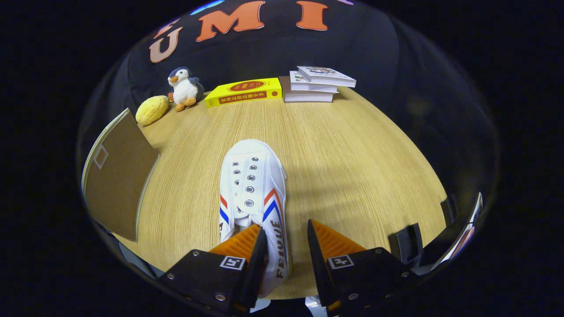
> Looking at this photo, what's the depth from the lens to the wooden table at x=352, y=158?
roughly 24.8 cm
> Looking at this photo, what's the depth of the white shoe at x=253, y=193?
roughly 14.7 cm
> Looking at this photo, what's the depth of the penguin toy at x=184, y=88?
roughly 37.8 cm
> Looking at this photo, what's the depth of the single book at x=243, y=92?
roughly 39.4 cm
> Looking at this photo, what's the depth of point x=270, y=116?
roughly 35.0 cm
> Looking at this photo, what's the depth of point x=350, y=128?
roughly 31.4 cm
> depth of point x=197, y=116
roughly 37.7 cm
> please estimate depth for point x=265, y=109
roughly 37.4 cm
